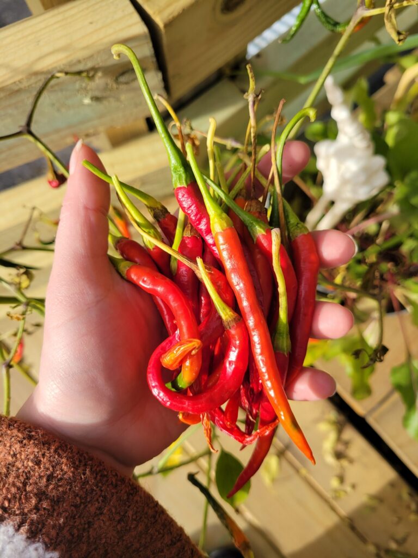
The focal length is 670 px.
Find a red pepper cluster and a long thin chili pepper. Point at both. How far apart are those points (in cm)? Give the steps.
Red pepper cluster: pixel (221, 303), depth ≈ 31.9 cm
Long thin chili pepper: pixel (249, 310), depth ≈ 31.9 cm
Difference in the image plane ≈ 1.4 cm
Depth difference = 31.9 - 31.9 = 0.0 cm
Straight-line distance = sqrt(difference in the image plane^2 + depth difference^2) = sqrt(1.4^2 + 0.0^2) = 1.4 cm
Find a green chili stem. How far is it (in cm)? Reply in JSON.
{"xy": [160, 125], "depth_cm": 30.5}
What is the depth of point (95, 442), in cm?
36.7
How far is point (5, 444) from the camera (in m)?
0.32
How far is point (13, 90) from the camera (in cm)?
34.6
